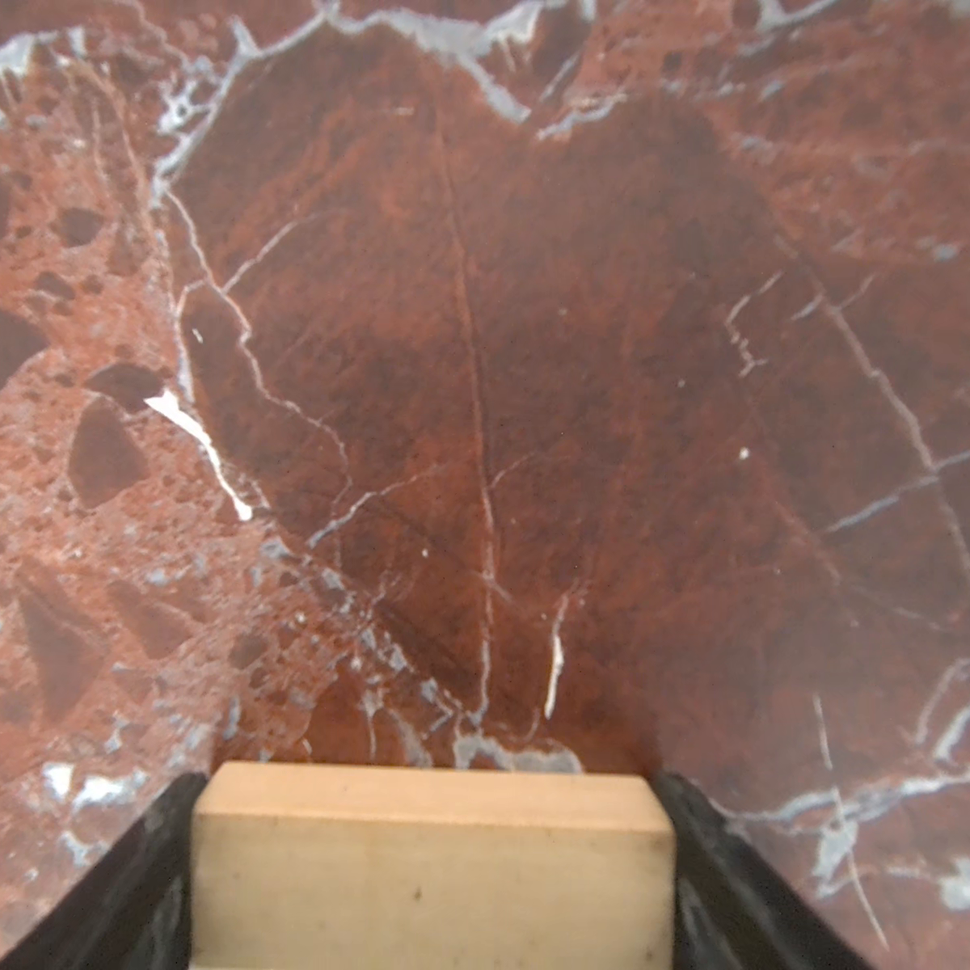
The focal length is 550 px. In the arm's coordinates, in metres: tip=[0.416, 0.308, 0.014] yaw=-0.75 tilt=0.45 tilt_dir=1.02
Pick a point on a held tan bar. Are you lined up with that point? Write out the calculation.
Held tan bar: at (431, 866)
Going straight down, the gripper lands at: (415, 802)
Gap right in the picture ~ 0.004 m
Gap up in the picture ~ -0.003 m
Picture right, in the arm's axes = (cos(yaw), sin(yaw)) = (cos(-0.75), sin(-0.75)) = (0.732, -0.682)
Picture up, in the arm's axes = (-sin(yaw), cos(yaw)) = (0.682, 0.732)
Move = gap right * picture right + gap up * picture up = 0.004 * (0.732, -0.682) + (-0.003) * (0.682, 0.732) = (0.001, -0.005) m
New position = tip + move = (0.416, 0.308) + (0.001, -0.005) = (0.417, 0.303) m
Distance to move = sqrt(0.001**2 + (-0.005)**2) = 0.005 m
Lined up (within 0.02 m)? 0.005 < 0.02, so yes
